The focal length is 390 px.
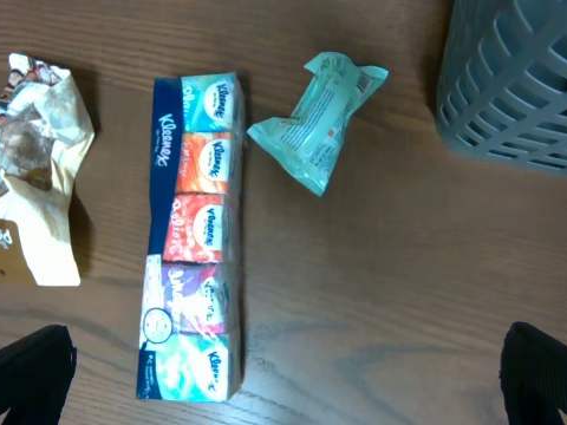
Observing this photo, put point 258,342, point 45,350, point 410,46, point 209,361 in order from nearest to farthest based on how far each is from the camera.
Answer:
point 45,350 < point 209,361 < point 258,342 < point 410,46

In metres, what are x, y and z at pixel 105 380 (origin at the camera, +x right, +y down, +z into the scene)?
(-0.164, 0.155, 0.339)

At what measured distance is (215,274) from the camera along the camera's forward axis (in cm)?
29.5

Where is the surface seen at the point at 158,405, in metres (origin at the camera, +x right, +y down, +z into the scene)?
(-0.112, 0.174, 0.335)

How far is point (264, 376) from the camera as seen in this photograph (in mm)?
338

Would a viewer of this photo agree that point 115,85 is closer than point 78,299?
No

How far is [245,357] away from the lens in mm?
340

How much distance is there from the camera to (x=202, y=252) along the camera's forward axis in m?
0.295

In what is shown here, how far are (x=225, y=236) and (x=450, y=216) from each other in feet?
0.668

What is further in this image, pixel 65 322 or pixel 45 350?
pixel 65 322

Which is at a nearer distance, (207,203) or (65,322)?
(207,203)

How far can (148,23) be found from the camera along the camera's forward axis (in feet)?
1.295

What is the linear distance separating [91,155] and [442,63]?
34.3 cm

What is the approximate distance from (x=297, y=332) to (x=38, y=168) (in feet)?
0.928

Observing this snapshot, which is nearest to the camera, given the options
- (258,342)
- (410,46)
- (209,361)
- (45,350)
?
(45,350)

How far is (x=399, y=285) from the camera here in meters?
0.347

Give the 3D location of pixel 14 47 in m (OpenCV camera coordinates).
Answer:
(-0.294, -0.180, 0.395)

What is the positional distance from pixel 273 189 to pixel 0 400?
303 mm

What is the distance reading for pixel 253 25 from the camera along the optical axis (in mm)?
391

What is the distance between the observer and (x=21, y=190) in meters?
0.320

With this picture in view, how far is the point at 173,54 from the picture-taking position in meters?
0.388

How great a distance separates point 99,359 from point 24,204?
0.156 metres

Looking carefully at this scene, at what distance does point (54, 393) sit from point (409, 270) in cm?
30.9
